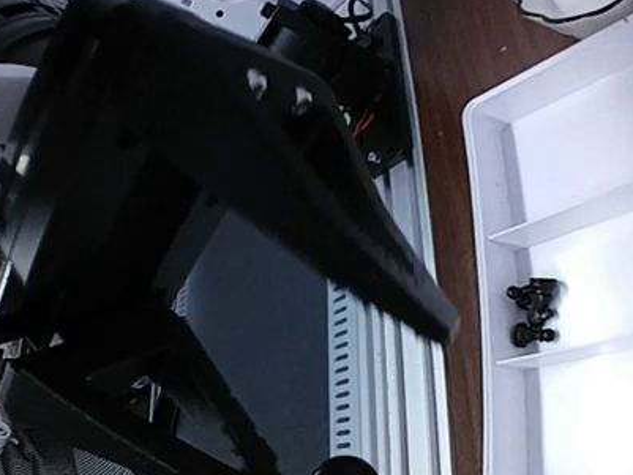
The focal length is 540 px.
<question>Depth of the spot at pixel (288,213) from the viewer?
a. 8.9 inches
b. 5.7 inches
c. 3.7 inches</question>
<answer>c. 3.7 inches</answer>
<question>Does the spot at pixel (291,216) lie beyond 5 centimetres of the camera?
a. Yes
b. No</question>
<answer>a. Yes</answer>
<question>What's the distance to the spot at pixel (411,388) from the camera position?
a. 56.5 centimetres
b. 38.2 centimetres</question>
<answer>b. 38.2 centimetres</answer>
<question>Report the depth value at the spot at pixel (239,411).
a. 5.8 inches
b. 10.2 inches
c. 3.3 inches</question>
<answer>a. 5.8 inches</answer>
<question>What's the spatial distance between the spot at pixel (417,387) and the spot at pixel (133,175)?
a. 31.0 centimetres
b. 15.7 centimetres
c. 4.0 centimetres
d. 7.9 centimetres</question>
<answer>a. 31.0 centimetres</answer>
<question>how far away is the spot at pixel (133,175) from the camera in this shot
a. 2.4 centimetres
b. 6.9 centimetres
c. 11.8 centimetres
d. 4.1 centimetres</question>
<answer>c. 11.8 centimetres</answer>
